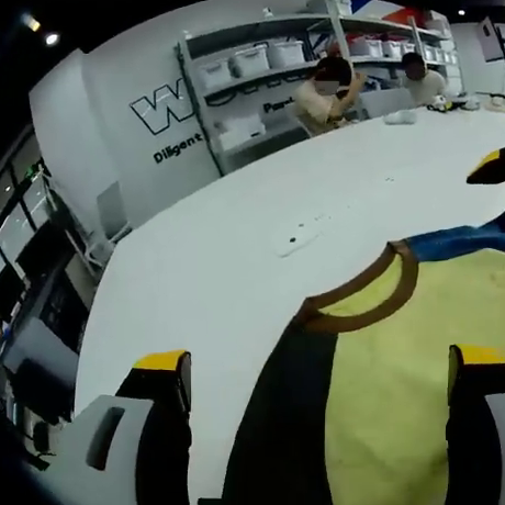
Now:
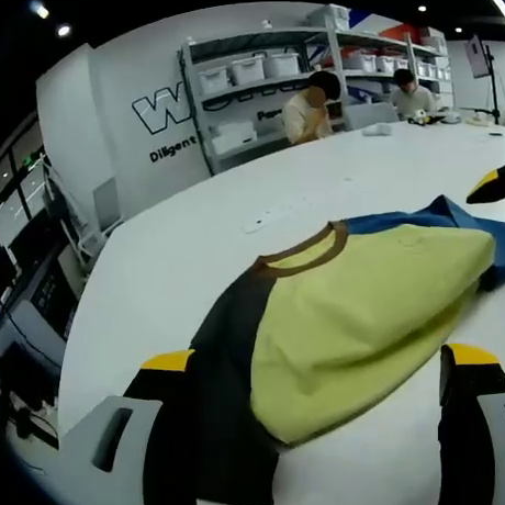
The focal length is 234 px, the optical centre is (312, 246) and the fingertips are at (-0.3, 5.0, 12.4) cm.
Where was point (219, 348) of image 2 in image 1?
[276, 432]
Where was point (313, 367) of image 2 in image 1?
[411, 468]
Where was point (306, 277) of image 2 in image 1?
[379, 332]
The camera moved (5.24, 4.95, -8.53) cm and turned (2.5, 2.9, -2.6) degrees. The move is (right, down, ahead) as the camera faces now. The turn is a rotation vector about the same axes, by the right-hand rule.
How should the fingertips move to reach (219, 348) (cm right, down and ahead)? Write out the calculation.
Same point in image 1: (276, 432)
Lens distortion: too large to triangulate
Depth by eye ≈ 19.7 cm
Right of the camera ≈ -9.0 cm
Down from the camera ≈ 9.8 cm
From the fingertips = (right, down, depth) − fingertips = (-9.0, 9.8, 19.7) − (-0.3, 5.0, 12.4) = (-8.7, 4.8, 7.3) cm
Would closing now pinch that exact spot? no
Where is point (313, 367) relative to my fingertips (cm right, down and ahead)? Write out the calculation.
Same point in image 1: (411, 468)
Lens distortion: too large to triangulate
Depth by eye ≈ 16.9 cm
Right of the camera ≈ 0.1 cm
Down from the camera ≈ 9.6 cm
From the fingertips = (right, down, depth) − fingertips = (0.1, 9.6, 16.9) − (-0.3, 5.0, 12.4) = (0.4, 4.6, 4.5) cm
Would closing now pinch that exact spot? no
